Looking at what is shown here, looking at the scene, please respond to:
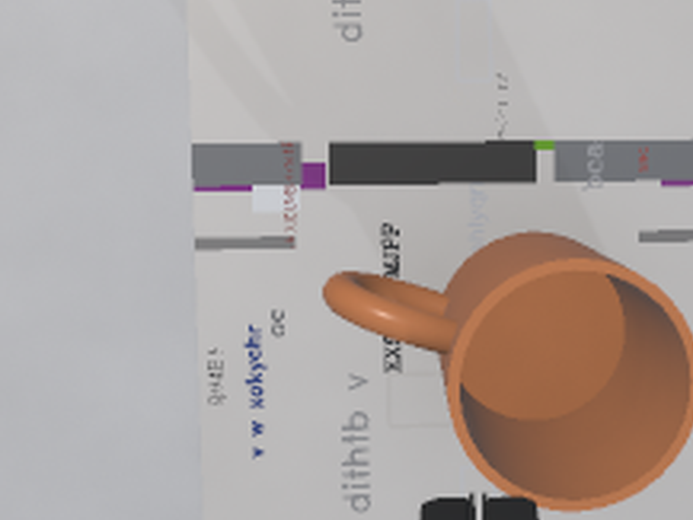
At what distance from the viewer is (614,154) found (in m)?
0.312

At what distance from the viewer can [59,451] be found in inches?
13.14

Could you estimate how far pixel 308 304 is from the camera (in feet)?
1.061

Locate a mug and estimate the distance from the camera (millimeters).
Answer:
(547, 365), 317 millimeters

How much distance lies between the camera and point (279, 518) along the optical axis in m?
0.332
